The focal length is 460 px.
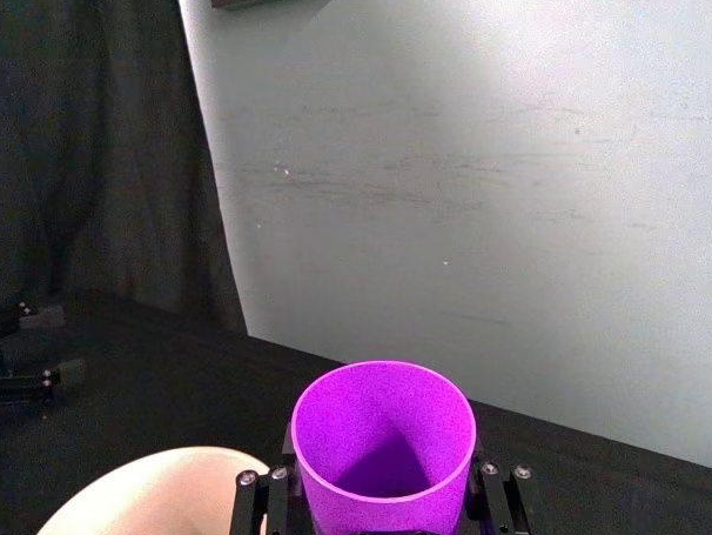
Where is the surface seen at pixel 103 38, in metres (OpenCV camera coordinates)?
(-0.433, -0.394, 0.779)

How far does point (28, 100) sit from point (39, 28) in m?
0.115

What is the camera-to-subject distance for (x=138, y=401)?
49.2 cm

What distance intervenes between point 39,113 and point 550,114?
796 millimetres

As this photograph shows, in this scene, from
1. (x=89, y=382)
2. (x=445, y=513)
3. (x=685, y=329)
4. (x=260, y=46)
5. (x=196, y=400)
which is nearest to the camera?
(x=445, y=513)

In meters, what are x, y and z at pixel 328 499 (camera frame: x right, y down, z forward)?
(-0.007, 0.061, 0.122)

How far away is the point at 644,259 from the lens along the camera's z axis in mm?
611

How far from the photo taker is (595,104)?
0.590 meters

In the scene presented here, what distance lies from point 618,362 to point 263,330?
0.694 metres

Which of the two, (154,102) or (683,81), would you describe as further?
(154,102)

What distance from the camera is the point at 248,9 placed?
0.821 metres

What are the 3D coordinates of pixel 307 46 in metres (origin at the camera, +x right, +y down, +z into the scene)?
(-0.083, -0.376, 0.781)

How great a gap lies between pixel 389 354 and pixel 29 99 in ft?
2.461

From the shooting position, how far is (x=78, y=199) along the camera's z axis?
32.17 inches

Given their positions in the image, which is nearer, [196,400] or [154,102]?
[196,400]

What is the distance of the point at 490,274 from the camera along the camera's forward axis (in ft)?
2.380

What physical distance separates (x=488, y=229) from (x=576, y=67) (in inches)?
9.60

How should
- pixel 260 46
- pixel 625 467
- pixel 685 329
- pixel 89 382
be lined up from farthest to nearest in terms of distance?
pixel 260 46 > pixel 685 329 > pixel 89 382 > pixel 625 467

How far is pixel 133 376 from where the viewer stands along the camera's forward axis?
0.538m

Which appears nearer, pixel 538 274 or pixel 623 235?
pixel 623 235

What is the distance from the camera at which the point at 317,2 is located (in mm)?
749

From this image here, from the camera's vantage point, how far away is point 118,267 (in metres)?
0.889

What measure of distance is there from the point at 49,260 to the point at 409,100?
2.229 ft
